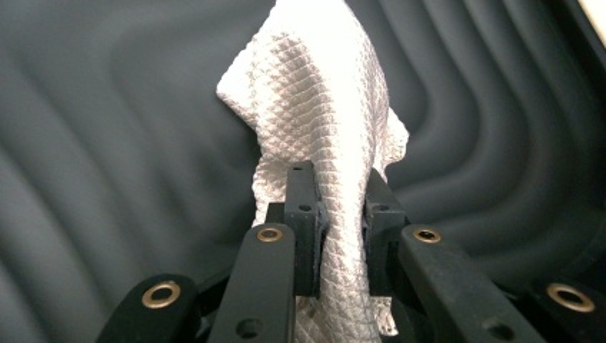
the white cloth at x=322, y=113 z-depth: 9.5 centimetres
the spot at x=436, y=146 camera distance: 16.0 centimetres
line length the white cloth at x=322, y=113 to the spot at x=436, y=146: 9.1 centimetres
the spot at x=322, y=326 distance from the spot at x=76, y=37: 18.1 centimetres
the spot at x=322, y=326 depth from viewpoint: 8.5 centimetres
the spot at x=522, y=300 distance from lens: 6.0 centimetres
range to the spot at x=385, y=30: 16.7 centimetres
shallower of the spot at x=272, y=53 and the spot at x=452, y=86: The spot at x=272, y=53
